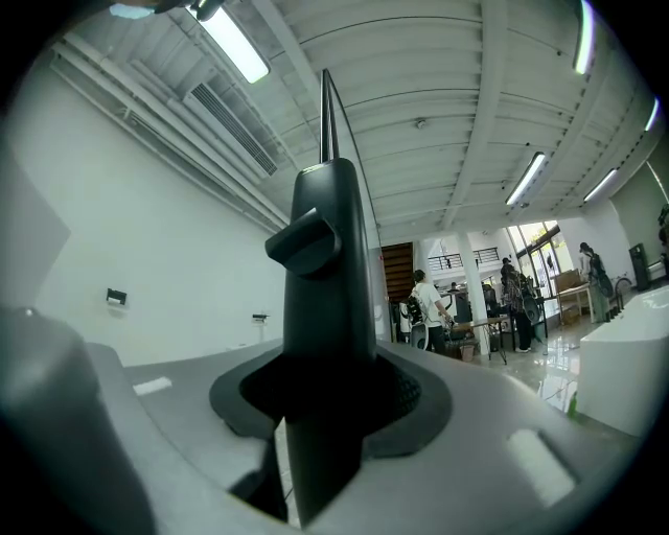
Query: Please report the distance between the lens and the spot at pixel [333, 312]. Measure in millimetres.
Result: It's about 72 mm away.
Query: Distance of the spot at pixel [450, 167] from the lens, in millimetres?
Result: 1625 mm or so.
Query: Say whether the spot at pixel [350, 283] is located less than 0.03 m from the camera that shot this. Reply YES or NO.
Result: NO.
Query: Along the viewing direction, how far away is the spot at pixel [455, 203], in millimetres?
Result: I'd say 2091 mm.
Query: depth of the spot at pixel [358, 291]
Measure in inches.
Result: Approximately 3.0 in.
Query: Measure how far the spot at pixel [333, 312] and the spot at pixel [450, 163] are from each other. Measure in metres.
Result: They're about 2.514 m apart.
